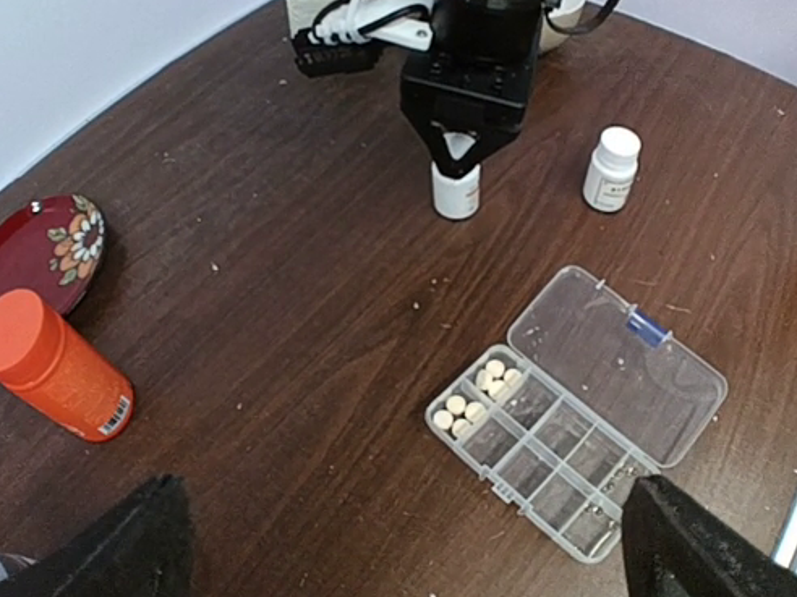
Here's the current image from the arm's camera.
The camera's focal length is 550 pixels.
[request] Should I tell a person facing the camera to turn to their left from the orange bottle located at (38,356) to find the small white bottle located at (613,162)? Return JSON.
[reply] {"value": "yes"}
[request] To group a napkin with the orange bottle located at (38,356), which side of the photo, left or right, should it be placed on? Return JSON.
[reply] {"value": "left"}
[request] Should someone who says the small white bottle located at (613,162) appears right of the gripper in the wrist camera view be corrected? Return JSON.
[reply] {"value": "no"}
[request] If the arm drove the camera straight at either of the orange bottle located at (38,356) or the small white bottle located at (613,162) at the same speed, which would leave less time to stop before impact? Return JSON.
[reply] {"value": "the orange bottle"}
